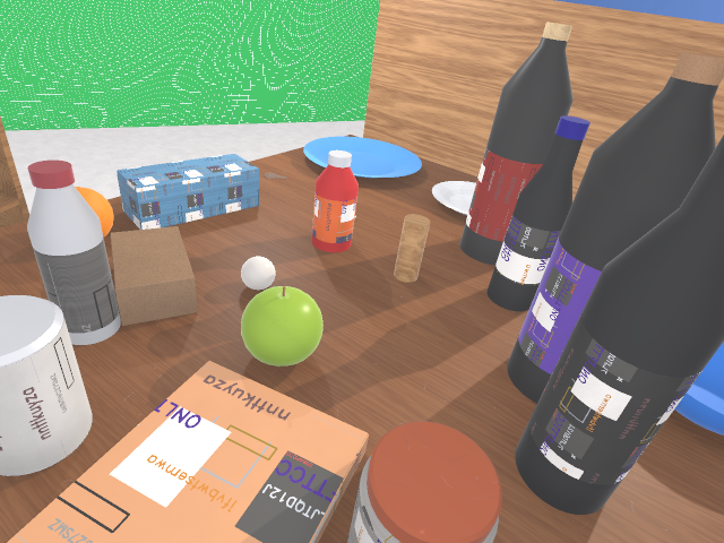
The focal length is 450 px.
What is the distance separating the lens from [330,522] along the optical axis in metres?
0.323

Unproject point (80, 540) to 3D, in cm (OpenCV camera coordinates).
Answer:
(-16.9, 16.1, 27.2)

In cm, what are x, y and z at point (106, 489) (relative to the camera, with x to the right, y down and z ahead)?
(-16.8, 14.4, 29.9)

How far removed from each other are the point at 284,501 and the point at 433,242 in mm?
472

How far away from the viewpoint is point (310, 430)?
14.08 inches

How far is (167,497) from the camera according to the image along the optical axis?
11.81 inches

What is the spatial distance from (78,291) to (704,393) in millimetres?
630

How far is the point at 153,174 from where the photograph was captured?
0.630m

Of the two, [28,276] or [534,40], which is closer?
[28,276]

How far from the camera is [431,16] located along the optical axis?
988 mm

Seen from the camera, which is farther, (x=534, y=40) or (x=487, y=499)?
(x=534, y=40)

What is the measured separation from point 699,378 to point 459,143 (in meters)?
0.713

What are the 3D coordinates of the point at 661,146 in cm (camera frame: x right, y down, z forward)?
(20.9, -8.7, 31.6)

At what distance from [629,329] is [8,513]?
0.415m

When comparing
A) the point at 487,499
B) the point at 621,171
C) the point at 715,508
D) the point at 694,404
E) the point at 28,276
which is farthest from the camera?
the point at 28,276

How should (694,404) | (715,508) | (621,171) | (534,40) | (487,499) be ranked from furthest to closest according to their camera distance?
(534,40), (694,404), (715,508), (621,171), (487,499)

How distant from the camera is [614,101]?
2.798 ft

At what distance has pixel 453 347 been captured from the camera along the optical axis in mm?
499

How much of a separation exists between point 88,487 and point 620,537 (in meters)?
0.380

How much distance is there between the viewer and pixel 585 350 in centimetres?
30.0

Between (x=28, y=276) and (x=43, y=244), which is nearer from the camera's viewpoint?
(x=43, y=244)

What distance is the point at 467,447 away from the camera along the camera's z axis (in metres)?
0.272
